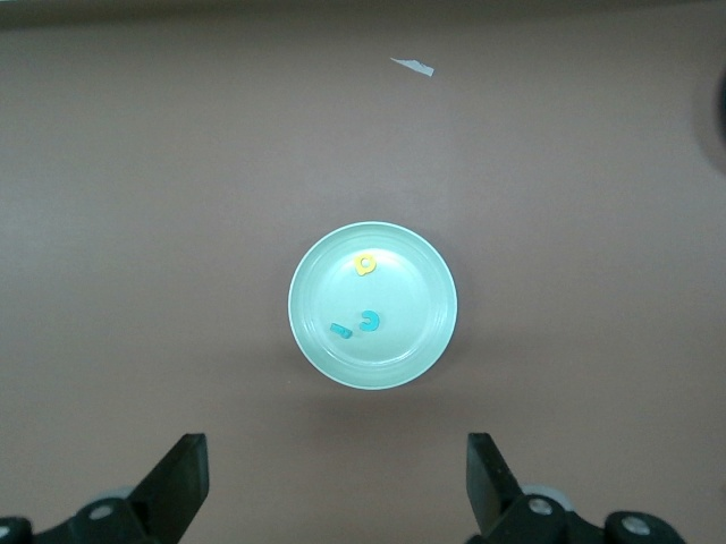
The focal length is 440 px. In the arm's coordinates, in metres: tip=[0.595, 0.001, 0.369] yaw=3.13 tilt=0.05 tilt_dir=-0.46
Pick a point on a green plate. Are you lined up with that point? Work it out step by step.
Green plate: pixel (371, 303)
Spot straight below the gripper: (373, 308)
Offset right in the picture ≈ -0.002 m
Offset up in the picture ≈ 0.006 m
Picture right, in the arm's axes = (cos(yaw), sin(yaw)) = (cos(3.13), sin(3.13)) = (-1.000, 0.012)
Picture up, in the arm's axes = (-sin(yaw), cos(yaw)) = (-0.012, -1.000)
Move = offset right × picture right + offset up × picture up = -0.002 × (-1.000, 0.012) + 0.006 × (-0.012, -1.000) = (0.002, -0.006) m
Goal = tip + move = (0.595, 0.001) + (0.002, -0.006) = (0.597, -0.005) m
Distance to move = √(0.002² + (-0.006)²) = 0.006 m
Lined up (within 0.02 m)? 0.006 < 0.02, so yes
